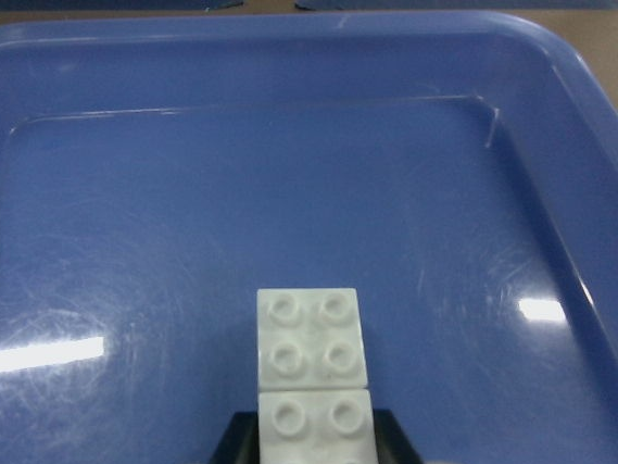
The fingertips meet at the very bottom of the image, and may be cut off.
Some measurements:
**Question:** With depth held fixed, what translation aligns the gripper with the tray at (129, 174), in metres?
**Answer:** Go 0.070 m to the left and 0.087 m up.

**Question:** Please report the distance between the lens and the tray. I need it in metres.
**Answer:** Its depth is about 0.205 m.

